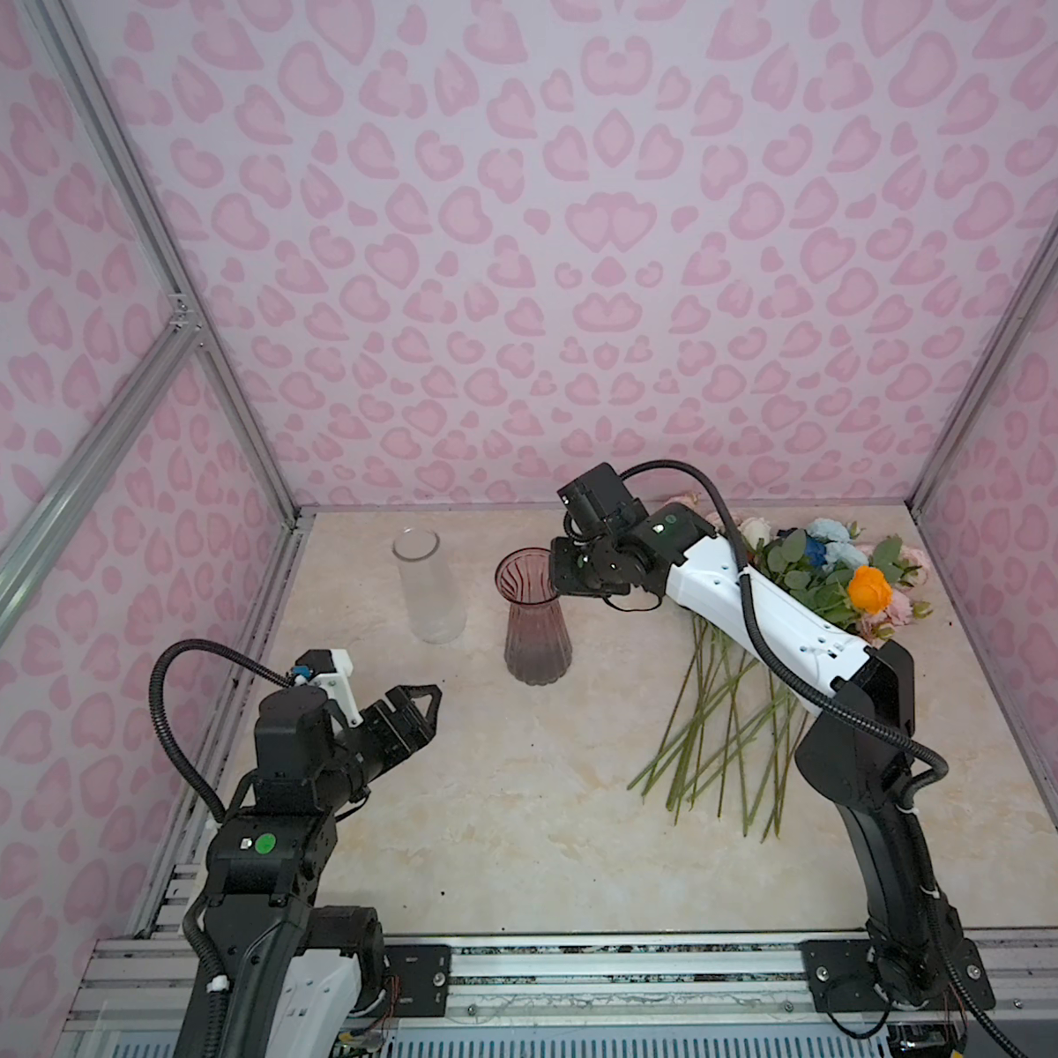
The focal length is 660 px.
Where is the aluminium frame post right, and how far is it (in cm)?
(975, 403), 106.6 cm
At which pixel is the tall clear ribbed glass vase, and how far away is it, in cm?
(415, 544), 92.1 cm
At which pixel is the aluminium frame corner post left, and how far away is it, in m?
(130, 182), 0.807 m
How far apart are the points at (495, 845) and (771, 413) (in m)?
0.80
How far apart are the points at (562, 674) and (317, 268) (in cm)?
68.1
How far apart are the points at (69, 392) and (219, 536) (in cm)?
34.4
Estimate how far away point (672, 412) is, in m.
1.12
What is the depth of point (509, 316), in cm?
99.0
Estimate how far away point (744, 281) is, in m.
0.95
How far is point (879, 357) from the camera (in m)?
1.04
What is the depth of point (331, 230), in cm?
89.4
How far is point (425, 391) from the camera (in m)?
1.08
